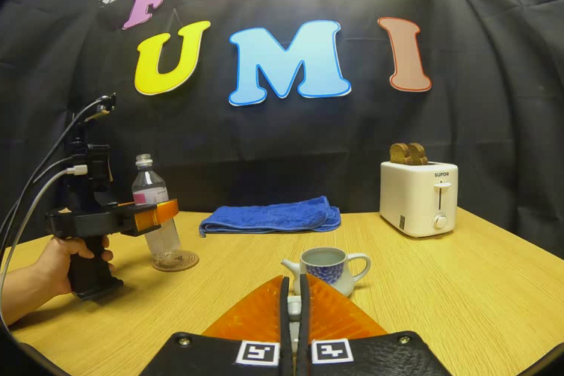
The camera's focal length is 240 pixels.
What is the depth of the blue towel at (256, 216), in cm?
61.9
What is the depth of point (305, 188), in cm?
68.1
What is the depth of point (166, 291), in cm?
28.4
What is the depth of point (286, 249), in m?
0.454
